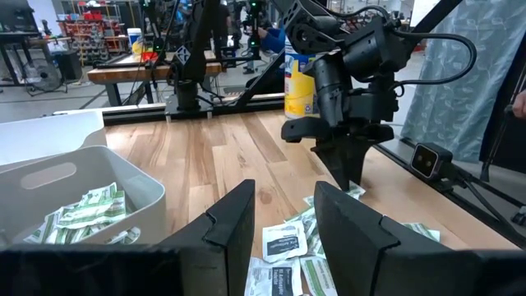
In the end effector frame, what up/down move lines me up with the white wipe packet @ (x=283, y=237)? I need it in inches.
down by 5.4 inches
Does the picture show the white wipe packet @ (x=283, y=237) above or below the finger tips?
below
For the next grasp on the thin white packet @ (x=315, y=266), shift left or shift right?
right
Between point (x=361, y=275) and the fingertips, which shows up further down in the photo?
point (x=361, y=275)
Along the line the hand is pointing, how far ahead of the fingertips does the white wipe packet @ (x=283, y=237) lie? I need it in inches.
approx. 6.0 inches
